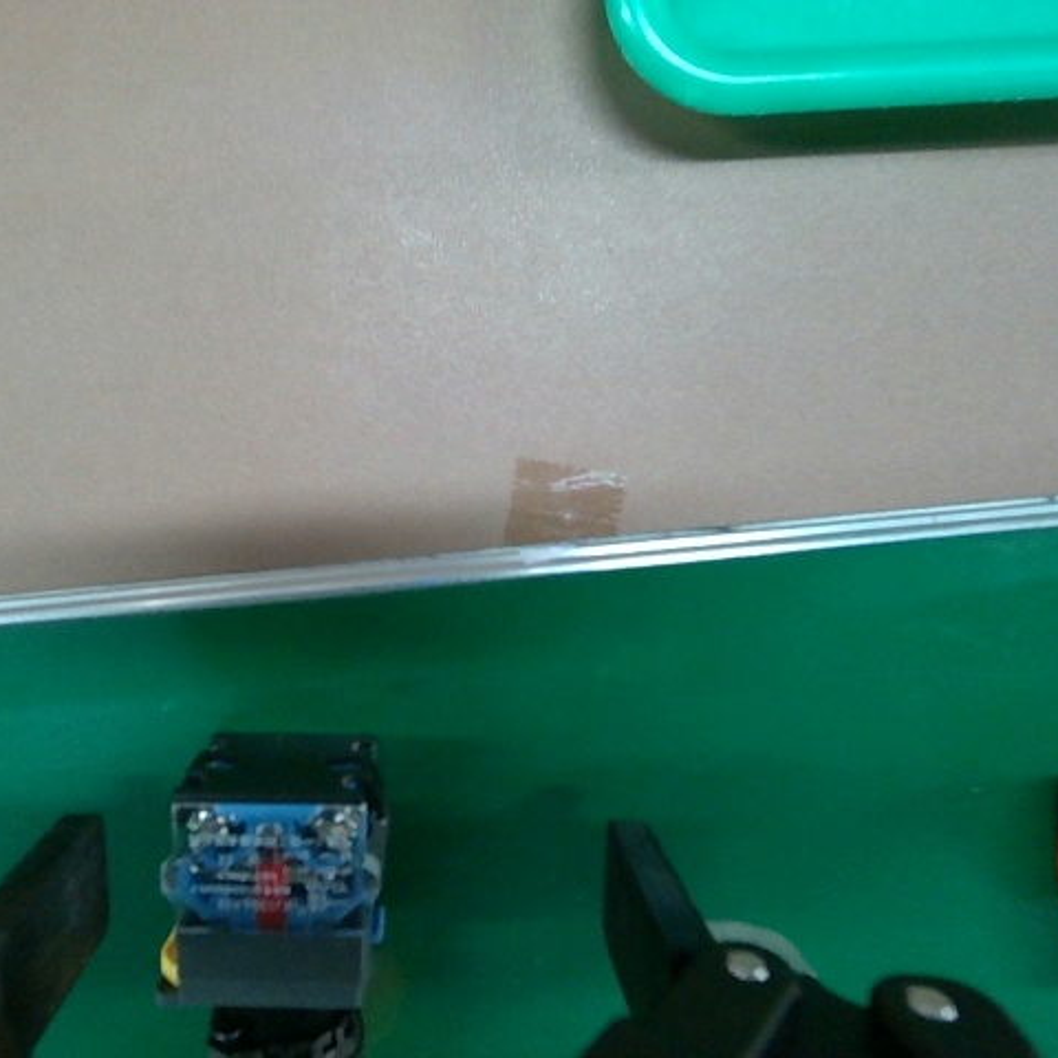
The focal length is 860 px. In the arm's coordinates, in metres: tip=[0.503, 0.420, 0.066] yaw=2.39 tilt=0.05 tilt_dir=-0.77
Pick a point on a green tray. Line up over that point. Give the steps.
Green tray: at (726, 56)
Spot straight below the gripper: (364, 843)
Gap right in the image ≈ 0.081 m
Gap up in the image ≈ 0.163 m
Image right, in the arm's axes = (cos(yaw), sin(yaw)) = (cos(2.39), sin(2.39)) = (-0.731, 0.683)
Image up, in the arm's axes = (-sin(yaw), cos(yaw)) = (-0.683, -0.731)
Move = gap right * image right + gap up * image up = 0.081 * (-0.731, 0.683) + 0.163 * (-0.683, -0.731) = (-0.171, -0.064) m
New position = tip + move = (0.503, 0.420) + (-0.171, -0.064) = (0.332, 0.356) m
Length of the move = sqrt((-0.171)^2 + (-0.064)^2) = 0.183 m
Already lined up (within 0.02 m)? 0.183 >= 0.02, so no
